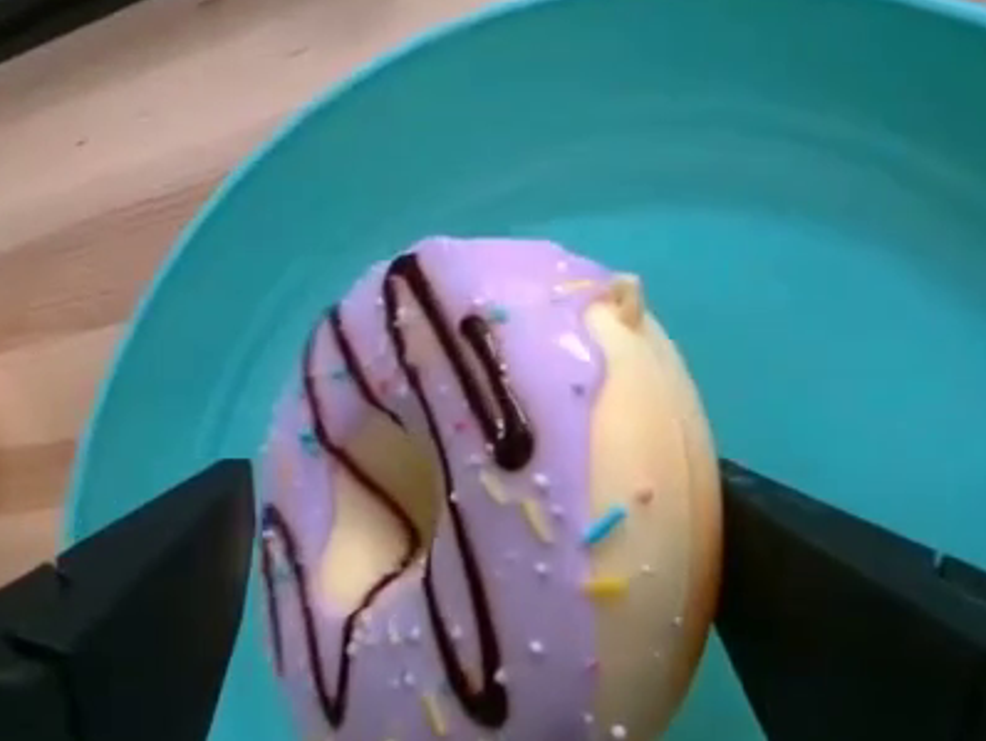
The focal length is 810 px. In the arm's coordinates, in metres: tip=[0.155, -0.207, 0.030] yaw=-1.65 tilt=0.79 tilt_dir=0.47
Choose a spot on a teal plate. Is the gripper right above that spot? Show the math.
Teal plate: at (888, 226)
Going straight down, the gripper lands at: (484, 490)
Gap right in the image ~ 0.056 m
Gap up in the image ~ 0.042 m
Image right, in the arm's axes = (cos(yaw), sin(yaw)) = (cos(-1.65), sin(-1.65)) = (-0.079, -0.997)
Image up, in the arm's axes = (-sin(yaw), cos(yaw)) = (0.997, -0.079)
Move = gap right * image right + gap up * image up = 0.056 * (-0.079, -0.997) + 0.042 * (0.997, -0.079) = (0.037, -0.059) m
Goal = tip + move = (0.155, -0.207) + (0.037, -0.059) = (0.192, -0.266) m
Length of the move = sqrt(0.037**2 + (-0.059)**2) = 0.070 m
Lined up (within 0.02 m)? 0.070 >= 0.02, so no
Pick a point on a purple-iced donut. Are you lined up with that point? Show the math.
Purple-iced donut: at (466, 499)
Going straight down, the gripper lands at: (484, 490)
Gap right in the image ~ 0.008 m (as if seen from straight overhead; perspective puts the point's pixel left of the landing spot)
Gap up in the image ~ -0.004 m
Image right, in the arm's axes = (cos(yaw), sin(yaw)) = (cos(-1.65), sin(-1.65)) = (-0.079, -0.997)
Image up, in the arm's axes = (-sin(yaw), cos(yaw)) = (0.997, -0.079)
Move = gap right * image right + gap up * image up = 0.008 * (-0.079, -0.997) + (-0.004) * (0.997, -0.079) = (-0.005, -0.008) m
Goal = tip + move = (0.155, -0.207) + (-0.005, -0.008) = (0.150, -0.215) m
Length of the move = sqrt((-0.005)**2 + (-0.008)**2) = 0.009 m
Lined up (within 0.02 m)? 0.009 < 0.02, so yes
